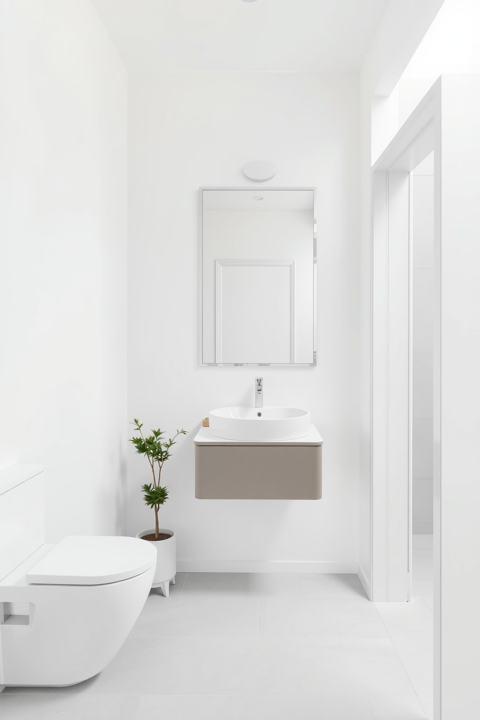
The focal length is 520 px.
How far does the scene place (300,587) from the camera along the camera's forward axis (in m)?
2.62

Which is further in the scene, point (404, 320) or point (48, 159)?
point (404, 320)

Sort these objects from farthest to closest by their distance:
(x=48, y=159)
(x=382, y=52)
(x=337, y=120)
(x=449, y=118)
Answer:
(x=337, y=120)
(x=382, y=52)
(x=48, y=159)
(x=449, y=118)

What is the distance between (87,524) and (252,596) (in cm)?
89

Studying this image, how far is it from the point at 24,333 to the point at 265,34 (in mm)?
1795

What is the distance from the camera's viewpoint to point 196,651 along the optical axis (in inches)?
80.2

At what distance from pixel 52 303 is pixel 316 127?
5.74 feet

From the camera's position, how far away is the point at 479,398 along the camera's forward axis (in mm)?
1482

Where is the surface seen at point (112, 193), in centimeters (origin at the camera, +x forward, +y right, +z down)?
(254, -63, -82)

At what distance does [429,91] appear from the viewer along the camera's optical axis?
164 cm

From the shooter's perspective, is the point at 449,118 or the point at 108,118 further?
the point at 108,118

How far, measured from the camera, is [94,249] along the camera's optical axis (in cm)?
231

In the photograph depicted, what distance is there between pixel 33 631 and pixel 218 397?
1.46m

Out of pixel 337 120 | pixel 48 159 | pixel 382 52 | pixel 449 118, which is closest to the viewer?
pixel 449 118

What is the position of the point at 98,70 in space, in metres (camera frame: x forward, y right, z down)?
(2.33, -0.64, -1.30)

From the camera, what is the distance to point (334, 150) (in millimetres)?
2770

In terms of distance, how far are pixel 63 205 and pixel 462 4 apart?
5.69 ft

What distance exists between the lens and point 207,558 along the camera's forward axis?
9.25 ft

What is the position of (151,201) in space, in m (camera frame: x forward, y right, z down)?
(2.79, -0.48, -0.86)

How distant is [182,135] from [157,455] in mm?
1698

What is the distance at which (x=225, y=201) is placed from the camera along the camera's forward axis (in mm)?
2771

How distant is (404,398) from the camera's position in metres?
2.43

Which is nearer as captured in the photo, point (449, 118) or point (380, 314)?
point (449, 118)
